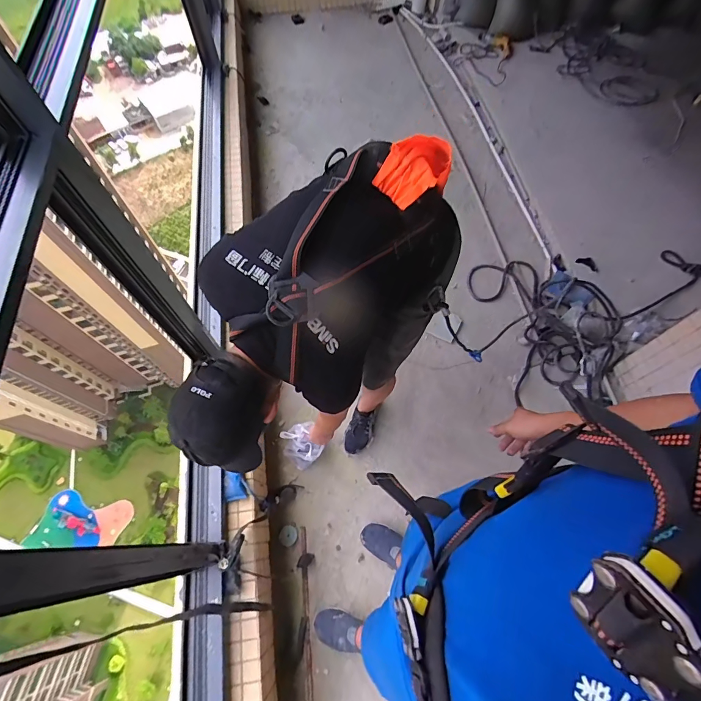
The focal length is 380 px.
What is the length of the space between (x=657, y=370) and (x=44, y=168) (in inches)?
67.25

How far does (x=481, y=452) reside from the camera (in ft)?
4.585

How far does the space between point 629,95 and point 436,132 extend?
863 millimetres

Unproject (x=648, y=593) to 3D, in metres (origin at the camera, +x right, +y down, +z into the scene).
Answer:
(0.112, 0.091, 0.143)

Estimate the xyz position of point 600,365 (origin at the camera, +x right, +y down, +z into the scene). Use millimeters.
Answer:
(964, 58, 1459)

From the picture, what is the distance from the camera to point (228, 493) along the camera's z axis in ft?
3.986

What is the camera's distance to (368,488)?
142.1 centimetres

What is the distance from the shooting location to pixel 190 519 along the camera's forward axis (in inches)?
46.03

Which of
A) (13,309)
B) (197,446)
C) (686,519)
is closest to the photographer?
(686,519)

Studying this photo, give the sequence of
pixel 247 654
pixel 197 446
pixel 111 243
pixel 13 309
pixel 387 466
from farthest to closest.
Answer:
pixel 387 466 > pixel 247 654 > pixel 111 243 > pixel 197 446 > pixel 13 309

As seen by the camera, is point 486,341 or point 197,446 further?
point 486,341

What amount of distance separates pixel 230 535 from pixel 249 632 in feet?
0.864

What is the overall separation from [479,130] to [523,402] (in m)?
1.328

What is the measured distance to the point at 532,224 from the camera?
1.792m

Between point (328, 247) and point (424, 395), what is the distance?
2.937 feet

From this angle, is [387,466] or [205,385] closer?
[205,385]

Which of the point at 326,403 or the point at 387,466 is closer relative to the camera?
the point at 326,403

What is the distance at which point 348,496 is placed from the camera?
141.8 cm

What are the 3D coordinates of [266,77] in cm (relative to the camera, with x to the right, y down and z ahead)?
(-51.9, -168.8, 233.8)

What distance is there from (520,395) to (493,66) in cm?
159.0

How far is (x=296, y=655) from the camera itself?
1195 millimetres

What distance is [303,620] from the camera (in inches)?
48.44

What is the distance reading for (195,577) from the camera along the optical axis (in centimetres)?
108.9
